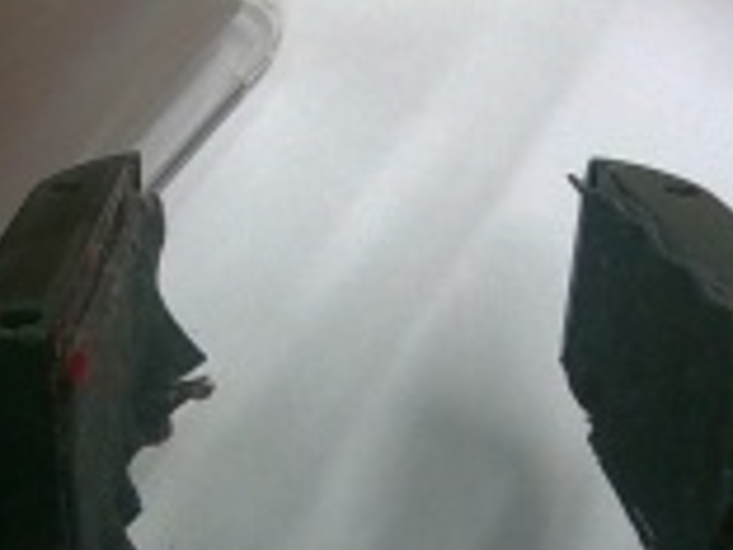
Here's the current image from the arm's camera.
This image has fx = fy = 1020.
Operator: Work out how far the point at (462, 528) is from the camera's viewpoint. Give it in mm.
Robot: 116
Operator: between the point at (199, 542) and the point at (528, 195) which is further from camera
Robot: point at (528, 195)
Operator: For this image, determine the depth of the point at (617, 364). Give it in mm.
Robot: 84
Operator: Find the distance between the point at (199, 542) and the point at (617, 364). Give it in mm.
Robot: 53
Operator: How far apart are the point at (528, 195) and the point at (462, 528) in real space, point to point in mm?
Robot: 47
